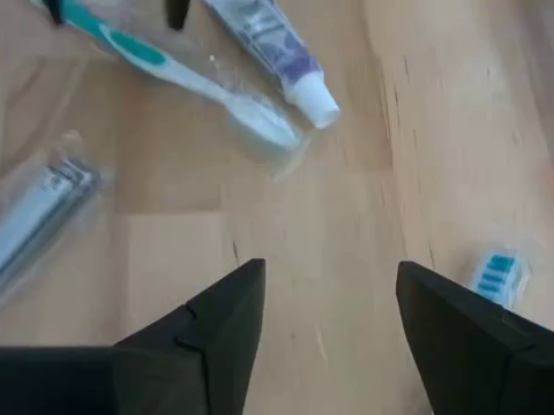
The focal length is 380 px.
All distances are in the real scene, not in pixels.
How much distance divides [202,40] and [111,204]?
0.098 metres

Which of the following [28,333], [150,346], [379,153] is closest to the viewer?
[150,346]

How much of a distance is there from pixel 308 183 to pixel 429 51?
0.403ft

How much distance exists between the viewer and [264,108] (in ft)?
0.578

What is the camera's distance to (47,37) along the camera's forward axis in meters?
0.188

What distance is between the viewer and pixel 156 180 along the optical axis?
177mm

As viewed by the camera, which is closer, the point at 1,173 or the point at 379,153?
the point at 1,173

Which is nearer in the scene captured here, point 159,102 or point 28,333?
point 28,333

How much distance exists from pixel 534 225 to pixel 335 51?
6.06 inches

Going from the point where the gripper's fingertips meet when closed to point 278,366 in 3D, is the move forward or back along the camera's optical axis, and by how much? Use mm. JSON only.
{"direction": "forward", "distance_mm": 56}

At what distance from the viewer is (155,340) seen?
0.207ft

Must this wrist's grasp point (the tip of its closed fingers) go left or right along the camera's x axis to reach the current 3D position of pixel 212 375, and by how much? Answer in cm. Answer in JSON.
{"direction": "left", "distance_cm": 2.9}

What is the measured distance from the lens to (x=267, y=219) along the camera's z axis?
181 millimetres

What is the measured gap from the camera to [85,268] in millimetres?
162

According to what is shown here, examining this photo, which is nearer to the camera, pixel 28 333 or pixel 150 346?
pixel 150 346

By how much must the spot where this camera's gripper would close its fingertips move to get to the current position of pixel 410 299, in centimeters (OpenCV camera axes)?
(1.6, 0.4, -1.5)

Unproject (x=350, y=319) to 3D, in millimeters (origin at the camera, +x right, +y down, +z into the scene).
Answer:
(35, 53, 174)

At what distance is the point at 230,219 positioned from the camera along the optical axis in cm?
17.8

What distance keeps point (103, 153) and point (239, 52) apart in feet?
0.287

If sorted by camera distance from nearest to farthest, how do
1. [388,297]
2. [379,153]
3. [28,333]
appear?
[28,333] < [388,297] < [379,153]

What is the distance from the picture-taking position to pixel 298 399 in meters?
0.161

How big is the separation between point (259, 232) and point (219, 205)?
2.2 centimetres

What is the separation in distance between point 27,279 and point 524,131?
0.275 m

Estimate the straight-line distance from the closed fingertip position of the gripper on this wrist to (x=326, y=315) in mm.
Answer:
72

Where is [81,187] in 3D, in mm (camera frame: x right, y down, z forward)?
(-82, -8, 164)

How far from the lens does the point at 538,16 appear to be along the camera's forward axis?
0.254 metres

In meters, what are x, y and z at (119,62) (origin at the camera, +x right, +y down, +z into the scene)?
(-0.077, -0.071, 0.190)
